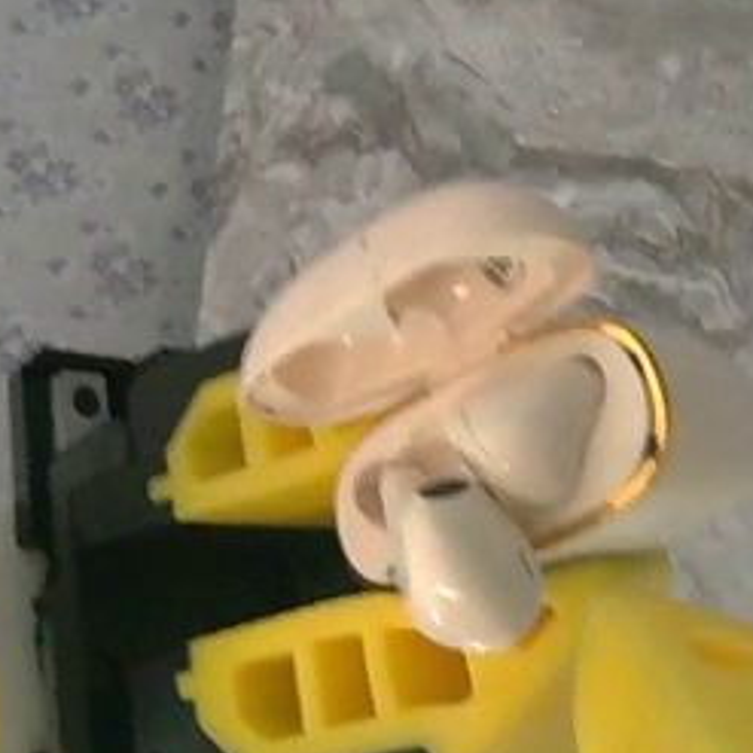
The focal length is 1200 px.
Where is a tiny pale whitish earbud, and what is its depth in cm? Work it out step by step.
Pixel: (525, 422)
Edges: (482, 477), (601, 376)
Size in pixels = √((601 − 482)² + (477 − 376)²) = 156 px
Physical size ≈ 1.7 cm
Depth = focal length × physical size / size in pixels = 1200 × 1.7 / 156 = 13.1 cm
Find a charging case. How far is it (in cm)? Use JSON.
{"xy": [452, 297], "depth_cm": 14.5}
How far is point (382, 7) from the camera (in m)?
0.62
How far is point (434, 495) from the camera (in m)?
0.13
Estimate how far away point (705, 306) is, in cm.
42.6
